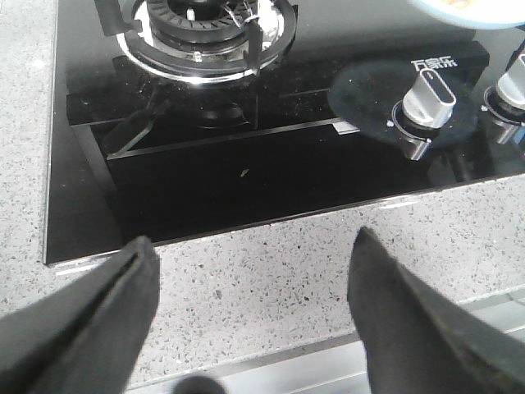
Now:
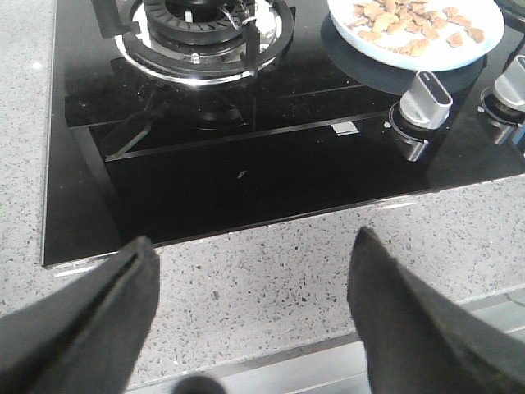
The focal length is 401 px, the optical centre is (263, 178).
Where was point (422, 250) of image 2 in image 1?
[425, 250]
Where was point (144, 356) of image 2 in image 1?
[147, 355]
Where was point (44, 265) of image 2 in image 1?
[46, 263]
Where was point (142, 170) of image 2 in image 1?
[144, 168]
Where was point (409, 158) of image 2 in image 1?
[412, 157]
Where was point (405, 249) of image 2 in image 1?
[408, 248]
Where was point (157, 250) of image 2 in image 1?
[158, 249]
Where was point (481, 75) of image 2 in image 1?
[483, 74]
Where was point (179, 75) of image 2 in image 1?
[181, 73]
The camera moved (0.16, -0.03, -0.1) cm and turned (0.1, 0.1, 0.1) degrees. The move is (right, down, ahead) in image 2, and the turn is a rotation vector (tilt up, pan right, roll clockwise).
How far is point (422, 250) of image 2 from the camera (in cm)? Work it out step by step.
Same point in image 1: (425, 250)
Lens distortion: small
Corrected for the turn = (425, 250) rotated by (-0.1, -0.1, -0.1) degrees = (424, 250)
Parallax in x = 424 - 422 = 2 px, too small to triangulate
Depth by eye ≈ 29.1 cm
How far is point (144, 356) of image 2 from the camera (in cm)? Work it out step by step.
Same point in image 1: (147, 355)
Lens distortion: small
Corrected for the turn = (147, 355) rotated by (-0.1, -0.1, -0.1) degrees = (146, 356)
Parallax in x = 146 - 144 = 2 px, too small to triangulate
Depth by eye ≈ 24.3 cm
